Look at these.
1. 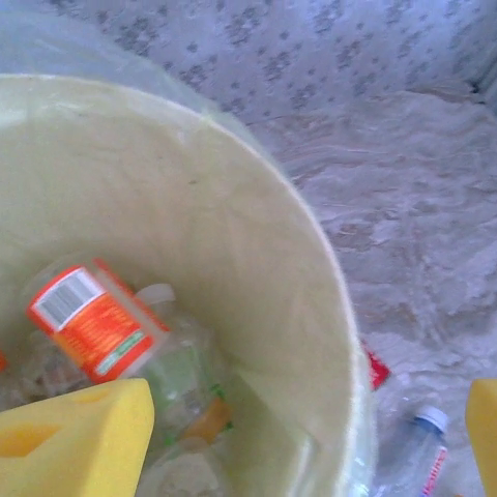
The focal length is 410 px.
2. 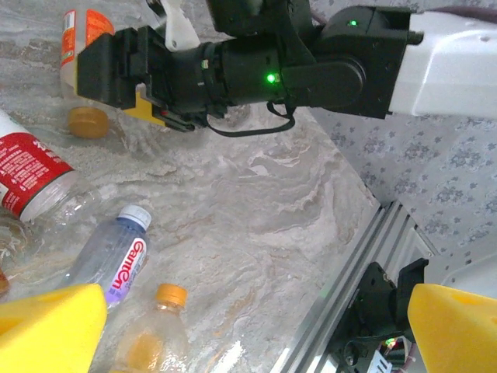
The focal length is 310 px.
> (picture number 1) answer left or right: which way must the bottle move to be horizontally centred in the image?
left
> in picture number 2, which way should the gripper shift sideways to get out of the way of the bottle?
right
